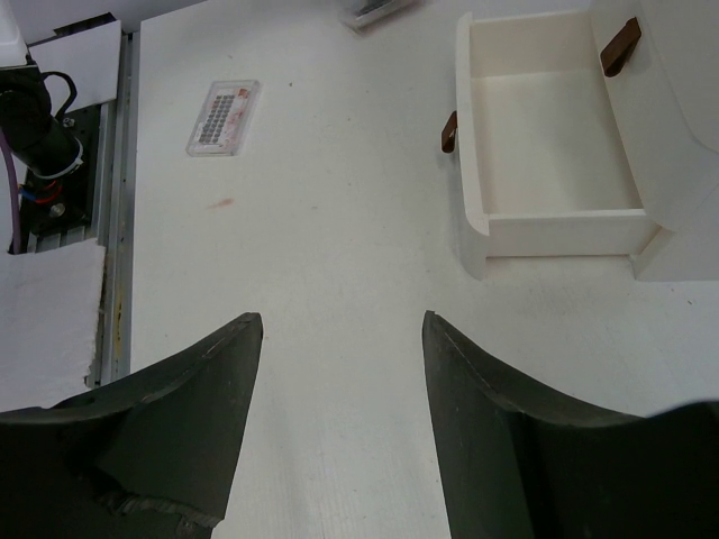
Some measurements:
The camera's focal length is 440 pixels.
Along the camera's viewing axis, the spot at (583, 107) is 45 cm out.
By my estimate, the spot at (507, 391) is 8 cm from the camera.
The camera sees the spot at (412, 344) at a depth of 38 cm.
